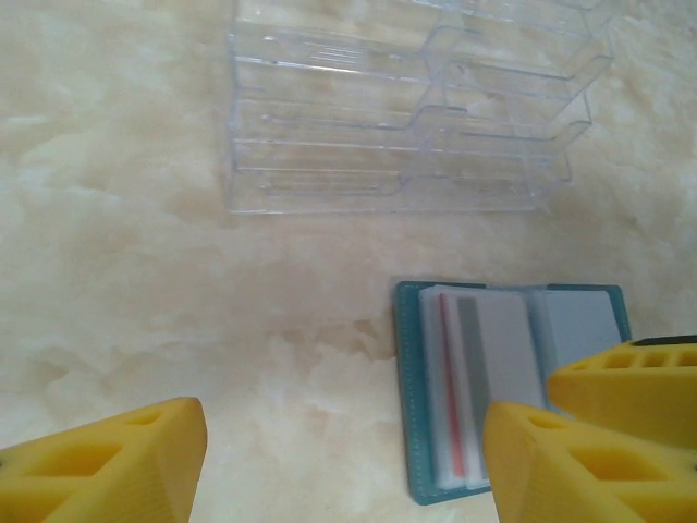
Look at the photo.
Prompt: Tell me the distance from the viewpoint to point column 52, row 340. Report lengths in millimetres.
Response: 163 mm.

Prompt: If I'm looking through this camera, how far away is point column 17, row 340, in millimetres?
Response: 159 mm.

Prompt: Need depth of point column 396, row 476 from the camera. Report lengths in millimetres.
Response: 196 mm.

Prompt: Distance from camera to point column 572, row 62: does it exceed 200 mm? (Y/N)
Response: Y.

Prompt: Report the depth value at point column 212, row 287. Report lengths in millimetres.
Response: 191 mm.

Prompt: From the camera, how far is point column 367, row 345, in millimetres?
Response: 210 mm.

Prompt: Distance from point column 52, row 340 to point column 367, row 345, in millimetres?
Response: 133 mm.

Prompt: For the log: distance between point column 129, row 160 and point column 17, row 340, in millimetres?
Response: 87 mm.

